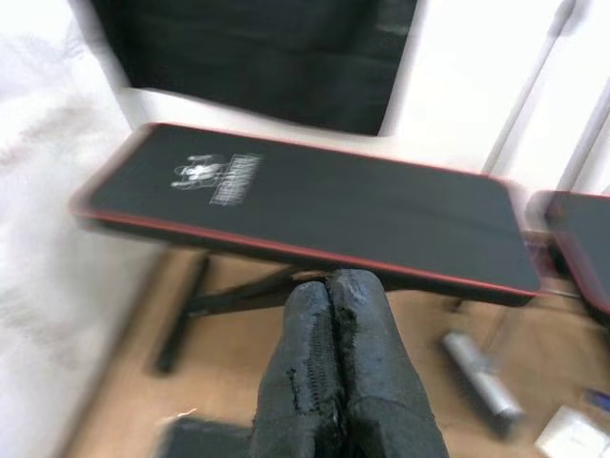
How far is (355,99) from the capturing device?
0.872 metres

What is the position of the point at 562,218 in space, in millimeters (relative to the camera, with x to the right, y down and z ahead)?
(422, -17, 646)

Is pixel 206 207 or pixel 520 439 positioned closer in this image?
pixel 206 207

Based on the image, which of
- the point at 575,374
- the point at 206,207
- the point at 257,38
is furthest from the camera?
the point at 575,374

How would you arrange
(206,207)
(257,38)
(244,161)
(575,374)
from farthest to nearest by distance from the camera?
(575,374) > (257,38) > (244,161) > (206,207)

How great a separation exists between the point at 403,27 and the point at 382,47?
5.3 cm

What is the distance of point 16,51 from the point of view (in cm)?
59.1

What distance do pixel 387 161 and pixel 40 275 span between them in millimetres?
627

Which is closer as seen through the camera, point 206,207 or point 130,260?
point 206,207

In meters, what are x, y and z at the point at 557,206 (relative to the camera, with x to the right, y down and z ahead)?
(0.427, -0.038, 0.669)

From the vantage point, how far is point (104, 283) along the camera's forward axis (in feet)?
2.617

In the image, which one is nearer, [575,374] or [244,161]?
[244,161]

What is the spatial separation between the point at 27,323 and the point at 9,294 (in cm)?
6.1

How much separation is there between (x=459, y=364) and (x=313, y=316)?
0.903 m

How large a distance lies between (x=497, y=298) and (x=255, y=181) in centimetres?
39.9

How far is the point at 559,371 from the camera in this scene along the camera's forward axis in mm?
924

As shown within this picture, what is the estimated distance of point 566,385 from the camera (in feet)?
2.968

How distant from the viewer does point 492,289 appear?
522 millimetres

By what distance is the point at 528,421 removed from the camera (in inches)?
33.35

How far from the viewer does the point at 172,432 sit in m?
0.775

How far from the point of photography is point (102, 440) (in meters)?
0.759

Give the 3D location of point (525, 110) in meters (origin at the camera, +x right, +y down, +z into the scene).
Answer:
(0.510, -0.280, 0.915)

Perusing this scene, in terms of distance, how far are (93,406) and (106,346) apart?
119 mm
